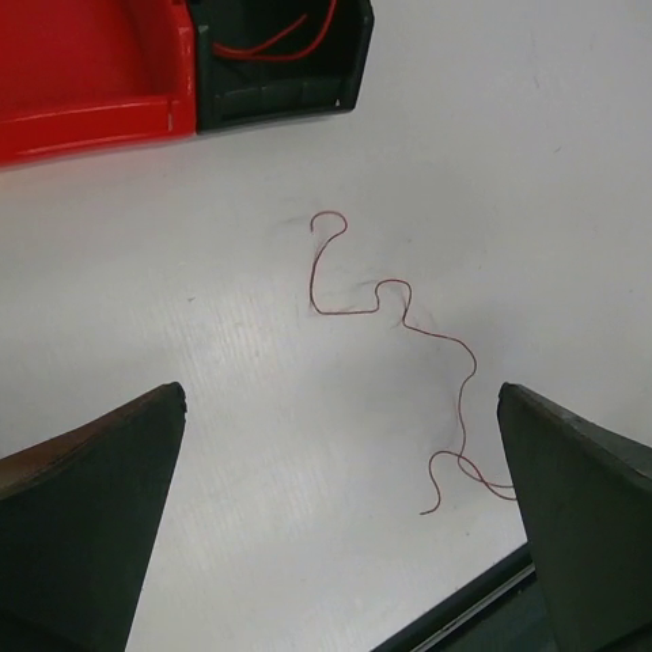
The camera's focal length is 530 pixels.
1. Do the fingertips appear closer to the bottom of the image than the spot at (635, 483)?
No.
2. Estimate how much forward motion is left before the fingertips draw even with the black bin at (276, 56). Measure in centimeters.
Approx. 30.7 centimeters.
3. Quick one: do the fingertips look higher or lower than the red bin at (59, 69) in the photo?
In the photo, the fingertips appear lower than the red bin at (59, 69).
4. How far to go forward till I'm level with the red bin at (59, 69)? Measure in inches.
Looks like 9.7 inches.
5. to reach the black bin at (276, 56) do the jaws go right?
No.
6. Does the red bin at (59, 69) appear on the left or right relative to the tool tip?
Confirmed: left.
